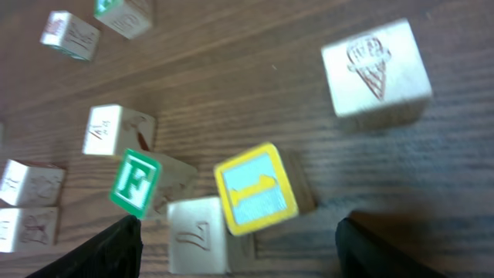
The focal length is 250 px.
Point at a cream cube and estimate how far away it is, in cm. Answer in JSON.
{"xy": [71, 35], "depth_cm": 21.7}
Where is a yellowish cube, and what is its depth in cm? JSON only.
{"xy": [265, 192], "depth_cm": 9.6}
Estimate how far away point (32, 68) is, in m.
0.295
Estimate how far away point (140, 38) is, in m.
0.208
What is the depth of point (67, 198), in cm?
20.6
